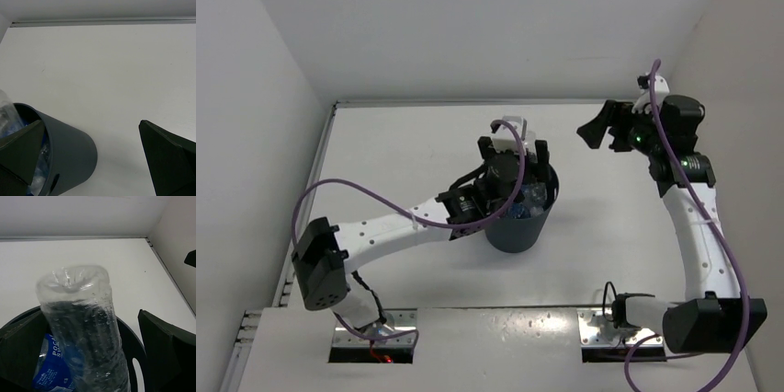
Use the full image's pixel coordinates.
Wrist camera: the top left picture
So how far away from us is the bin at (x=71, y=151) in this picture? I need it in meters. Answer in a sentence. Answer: The camera is separated from the bin at (x=71, y=151) by 0.295 m.
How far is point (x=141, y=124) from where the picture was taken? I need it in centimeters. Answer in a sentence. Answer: Point (x=141, y=124) is at a depth of 14.5 cm.
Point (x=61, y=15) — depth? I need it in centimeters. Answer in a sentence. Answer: Measured from the camera, point (x=61, y=15) is 70.8 cm away.
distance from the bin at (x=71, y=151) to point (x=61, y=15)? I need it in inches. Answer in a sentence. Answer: The estimated distance from point (x=61, y=15) to the bin at (x=71, y=151) is 24.9 in.
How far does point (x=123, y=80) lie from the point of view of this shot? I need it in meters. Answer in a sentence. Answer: Point (x=123, y=80) appears at a camera distance of 0.496 m.
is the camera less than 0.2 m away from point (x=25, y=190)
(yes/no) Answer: yes
